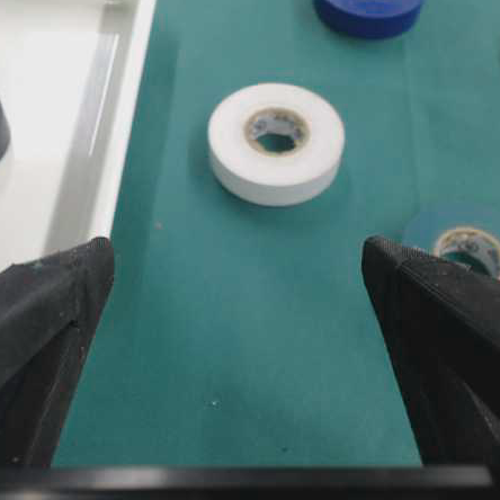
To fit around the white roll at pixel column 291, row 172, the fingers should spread 7 centimeters.
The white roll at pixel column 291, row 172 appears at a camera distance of 38 centimeters.
